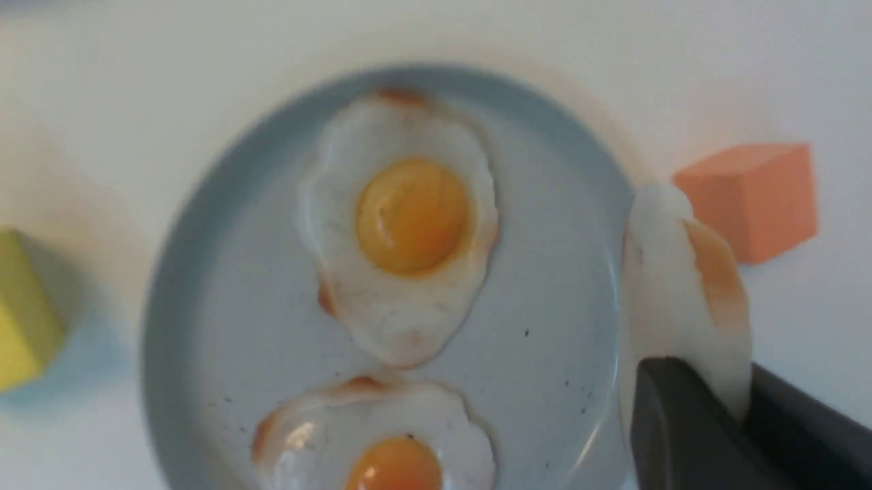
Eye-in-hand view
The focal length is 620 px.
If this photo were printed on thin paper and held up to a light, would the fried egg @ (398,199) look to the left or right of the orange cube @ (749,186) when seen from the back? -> right
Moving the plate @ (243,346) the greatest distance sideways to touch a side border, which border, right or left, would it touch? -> right
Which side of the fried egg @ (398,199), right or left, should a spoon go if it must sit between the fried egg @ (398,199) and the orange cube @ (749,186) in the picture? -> right
